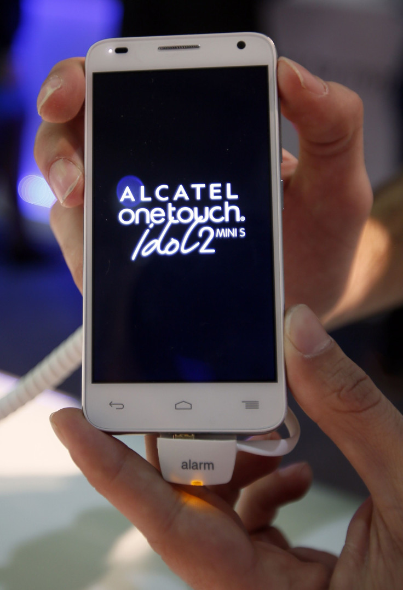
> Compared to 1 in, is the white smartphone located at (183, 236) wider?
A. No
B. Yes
B.
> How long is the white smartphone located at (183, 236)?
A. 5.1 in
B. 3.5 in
A.
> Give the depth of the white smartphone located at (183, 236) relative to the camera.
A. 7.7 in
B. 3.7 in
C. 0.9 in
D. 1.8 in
A.
